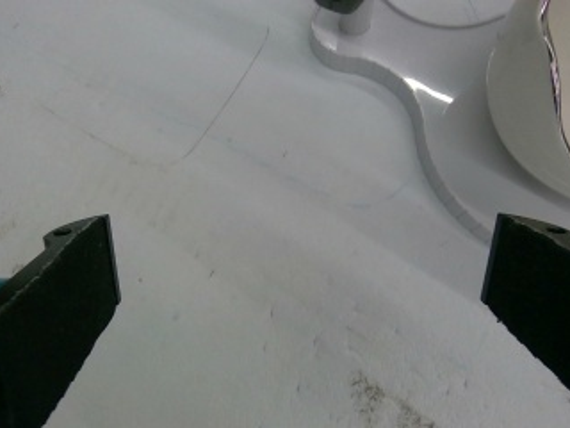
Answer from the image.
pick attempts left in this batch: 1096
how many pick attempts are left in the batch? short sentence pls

There are 1096 pick attempts left in the batch.

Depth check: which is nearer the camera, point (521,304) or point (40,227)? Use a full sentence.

Looking at point (521,304) and point (40,227), what sits nearer the lens is point (521,304).

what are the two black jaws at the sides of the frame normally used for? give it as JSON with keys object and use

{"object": "black gripper jaws", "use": "gripping and holding objects"}

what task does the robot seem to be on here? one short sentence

The open gripper is over a scuffed white surface, perhaps moving near the white objects at the upper right, but the exact task isn't clear.

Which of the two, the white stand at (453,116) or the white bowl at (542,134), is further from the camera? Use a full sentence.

In terms of distance to the camera, between the white stand at (453,116) and the white bowl at (542,134) the larger belongs to the white stand.

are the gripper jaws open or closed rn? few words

open, nothing between them

